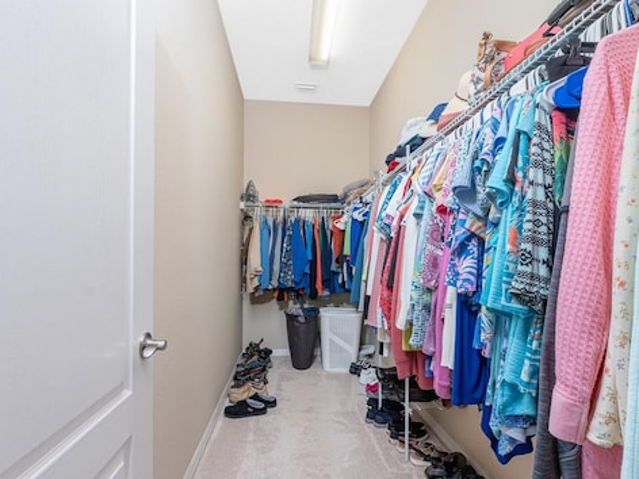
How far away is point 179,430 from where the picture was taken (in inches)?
59.9

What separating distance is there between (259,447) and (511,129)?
2.00 m

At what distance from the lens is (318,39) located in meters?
2.83

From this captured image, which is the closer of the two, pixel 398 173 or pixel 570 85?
pixel 570 85

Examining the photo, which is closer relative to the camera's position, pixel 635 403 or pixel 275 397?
pixel 635 403

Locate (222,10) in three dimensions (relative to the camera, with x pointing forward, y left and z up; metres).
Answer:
(2.59, 0.68, 1.61)

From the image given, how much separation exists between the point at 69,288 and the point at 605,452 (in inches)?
38.8

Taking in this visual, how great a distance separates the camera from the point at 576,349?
607 millimetres

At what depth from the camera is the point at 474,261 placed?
999 mm

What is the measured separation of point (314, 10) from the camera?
8.19ft

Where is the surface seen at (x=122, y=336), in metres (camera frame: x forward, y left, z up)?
(0.77, 0.43, -0.21)

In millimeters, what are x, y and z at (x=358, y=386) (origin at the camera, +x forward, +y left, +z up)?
(2978, -333, -1268)

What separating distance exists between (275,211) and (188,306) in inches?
85.7

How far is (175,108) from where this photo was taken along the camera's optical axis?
151cm

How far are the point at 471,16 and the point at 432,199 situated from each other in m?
1.26

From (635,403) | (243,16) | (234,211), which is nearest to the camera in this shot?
(635,403)

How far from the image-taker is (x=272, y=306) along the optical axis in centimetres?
394

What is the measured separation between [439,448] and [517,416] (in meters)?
1.45

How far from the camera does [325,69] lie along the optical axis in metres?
3.34

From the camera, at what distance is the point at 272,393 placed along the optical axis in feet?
9.24

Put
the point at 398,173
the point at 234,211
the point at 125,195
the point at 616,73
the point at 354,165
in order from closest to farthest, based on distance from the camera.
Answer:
the point at 616,73 < the point at 125,195 < the point at 398,173 < the point at 234,211 < the point at 354,165

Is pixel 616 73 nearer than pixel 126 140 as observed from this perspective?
Yes

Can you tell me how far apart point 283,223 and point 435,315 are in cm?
257
